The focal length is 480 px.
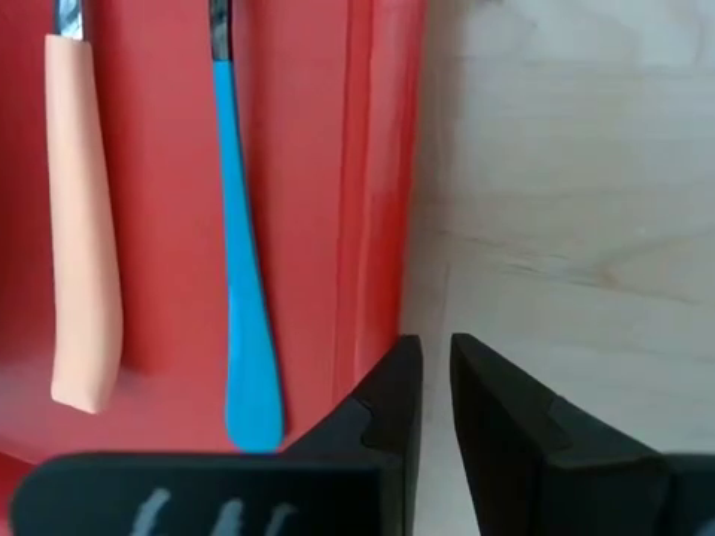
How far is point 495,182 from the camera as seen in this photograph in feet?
0.340

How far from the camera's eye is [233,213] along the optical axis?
122 mm

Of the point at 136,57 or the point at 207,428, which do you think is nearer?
the point at 136,57

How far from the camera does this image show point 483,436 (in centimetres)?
7.6

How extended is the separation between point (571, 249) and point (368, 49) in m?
0.061

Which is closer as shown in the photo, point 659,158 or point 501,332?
point 659,158

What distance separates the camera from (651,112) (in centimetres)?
8.9

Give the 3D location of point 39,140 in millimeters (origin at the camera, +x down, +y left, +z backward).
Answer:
(-37, 92, -144)

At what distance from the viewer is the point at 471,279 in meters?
0.113

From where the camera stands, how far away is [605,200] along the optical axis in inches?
3.80

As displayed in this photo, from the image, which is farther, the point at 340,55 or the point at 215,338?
the point at 215,338

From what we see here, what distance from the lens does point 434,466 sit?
132 millimetres

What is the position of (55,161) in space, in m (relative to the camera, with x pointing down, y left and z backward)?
(-0.028, 0.080, -0.132)

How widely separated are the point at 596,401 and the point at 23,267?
175mm

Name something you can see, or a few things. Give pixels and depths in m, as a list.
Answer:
- spoon [242,237]: 0.123 m
- fork [84,224]: 0.135 m

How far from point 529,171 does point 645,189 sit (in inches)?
0.91

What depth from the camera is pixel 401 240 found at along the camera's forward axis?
0.107 meters

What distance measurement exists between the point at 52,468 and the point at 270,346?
0.095 m
